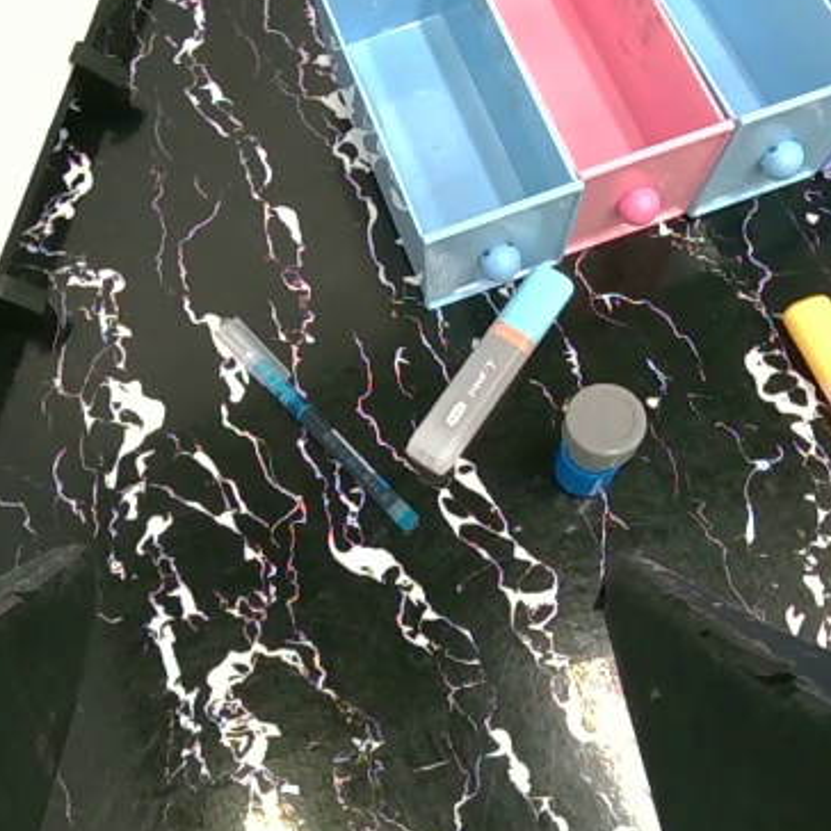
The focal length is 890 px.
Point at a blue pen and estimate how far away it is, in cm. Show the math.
Position in the image: (316, 421)
Endpoints: (222, 322), (414, 524)
Apparent span = sqrt((414 - 222)^2 + (524 - 322)^2) = 279 px
True span ≈ 14.2 cm
Distance from the camera = focal length * true span / apparent span = 890 * 14.2 / 279 = 45.3 cm
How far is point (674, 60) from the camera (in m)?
0.416
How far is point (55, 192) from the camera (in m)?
0.497
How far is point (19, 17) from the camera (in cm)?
47.4
